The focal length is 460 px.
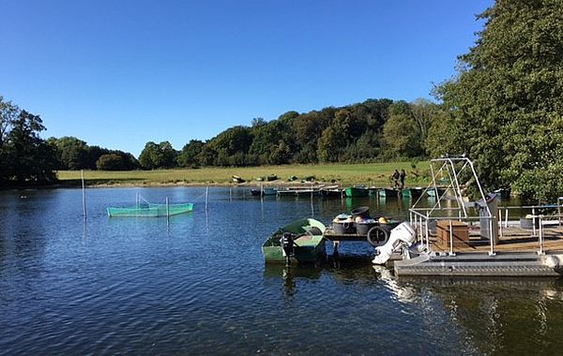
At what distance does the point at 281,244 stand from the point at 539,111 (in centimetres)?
1512

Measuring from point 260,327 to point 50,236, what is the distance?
89.6 feet

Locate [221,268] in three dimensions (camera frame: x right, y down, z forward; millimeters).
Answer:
(-2971, 4516, 22844)

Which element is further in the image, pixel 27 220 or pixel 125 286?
pixel 27 220

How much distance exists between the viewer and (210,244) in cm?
3053

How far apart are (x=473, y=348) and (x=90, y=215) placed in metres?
47.5

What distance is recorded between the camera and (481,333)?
13.1m

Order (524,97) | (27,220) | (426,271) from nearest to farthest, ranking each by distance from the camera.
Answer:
1. (426,271)
2. (524,97)
3. (27,220)

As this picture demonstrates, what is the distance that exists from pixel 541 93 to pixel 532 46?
2790mm

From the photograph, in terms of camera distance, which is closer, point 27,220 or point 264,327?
point 264,327

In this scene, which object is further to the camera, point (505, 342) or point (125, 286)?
point (125, 286)

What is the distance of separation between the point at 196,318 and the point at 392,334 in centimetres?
631

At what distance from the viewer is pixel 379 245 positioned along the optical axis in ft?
75.4

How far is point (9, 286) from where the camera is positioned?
20.4 m

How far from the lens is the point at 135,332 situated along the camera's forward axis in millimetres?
14203

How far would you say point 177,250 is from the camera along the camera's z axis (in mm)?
28547

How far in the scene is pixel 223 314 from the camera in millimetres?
15547

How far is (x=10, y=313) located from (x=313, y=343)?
1134 cm

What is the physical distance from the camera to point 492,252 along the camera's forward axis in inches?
715

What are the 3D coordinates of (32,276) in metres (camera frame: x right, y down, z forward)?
(-12.01, 4.77, 22.08)

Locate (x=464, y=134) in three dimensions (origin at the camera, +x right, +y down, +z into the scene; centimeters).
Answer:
(1165, -278, 2923)

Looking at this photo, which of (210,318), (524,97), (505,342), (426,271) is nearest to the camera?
(505,342)

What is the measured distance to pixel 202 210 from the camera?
54562 mm
